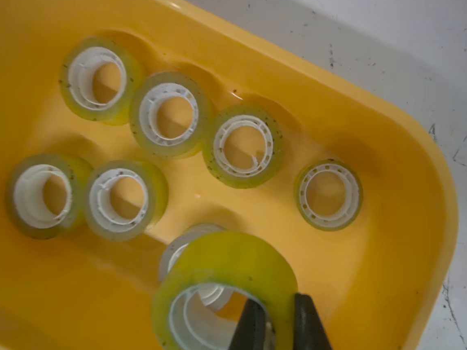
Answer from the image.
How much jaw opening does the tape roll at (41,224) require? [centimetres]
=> ~4.8 centimeters
